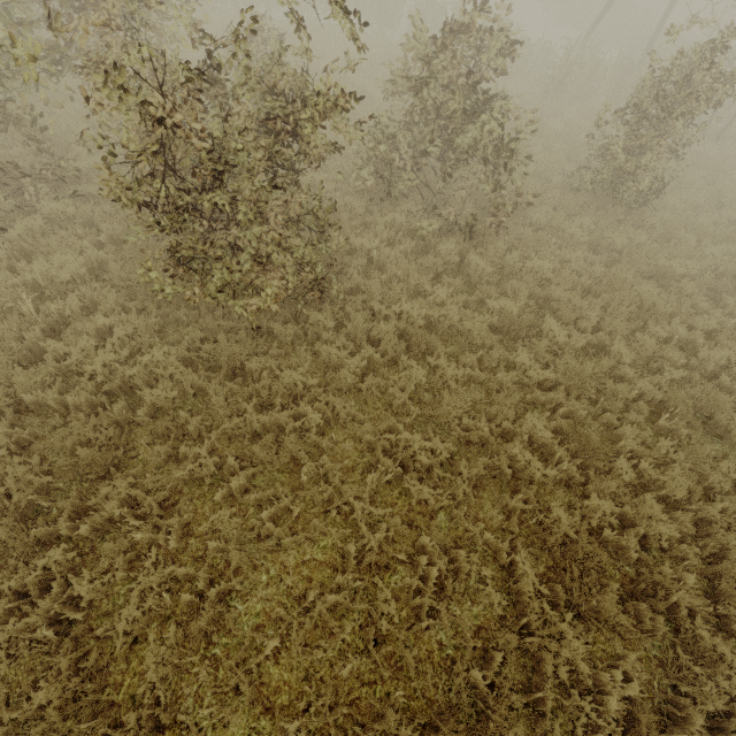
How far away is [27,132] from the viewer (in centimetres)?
696

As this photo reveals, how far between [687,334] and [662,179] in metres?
4.36

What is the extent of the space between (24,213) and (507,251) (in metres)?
9.95

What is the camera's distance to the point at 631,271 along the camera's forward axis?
328 inches

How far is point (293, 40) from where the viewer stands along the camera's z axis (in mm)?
14500

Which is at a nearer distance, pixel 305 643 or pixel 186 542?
pixel 305 643

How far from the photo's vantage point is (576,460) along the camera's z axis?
549 centimetres

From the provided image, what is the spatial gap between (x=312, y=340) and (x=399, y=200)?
15.4 feet

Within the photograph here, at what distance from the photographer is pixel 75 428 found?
4.27m

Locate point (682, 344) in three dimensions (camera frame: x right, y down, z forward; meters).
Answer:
(6.51, -0.49, 7.62)

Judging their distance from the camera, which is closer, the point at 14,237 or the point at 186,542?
the point at 186,542

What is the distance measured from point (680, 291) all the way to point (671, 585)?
6851 millimetres

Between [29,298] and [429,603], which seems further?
[29,298]

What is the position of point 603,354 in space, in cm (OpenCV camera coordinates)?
(441, -25, 691)

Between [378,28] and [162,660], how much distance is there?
25.6 meters

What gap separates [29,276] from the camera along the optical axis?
5.74 m

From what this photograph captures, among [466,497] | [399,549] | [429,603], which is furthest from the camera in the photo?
[466,497]

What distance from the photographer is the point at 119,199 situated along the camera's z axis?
341cm

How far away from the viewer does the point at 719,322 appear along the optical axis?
7.85 m

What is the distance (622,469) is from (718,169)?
45.3ft

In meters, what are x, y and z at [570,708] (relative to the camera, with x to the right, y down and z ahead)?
(2.11, 3.55, 3.83)

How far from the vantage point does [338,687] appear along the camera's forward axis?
379 cm

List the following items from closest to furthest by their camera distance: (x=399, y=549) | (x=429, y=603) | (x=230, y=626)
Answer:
(x=230, y=626) → (x=429, y=603) → (x=399, y=549)
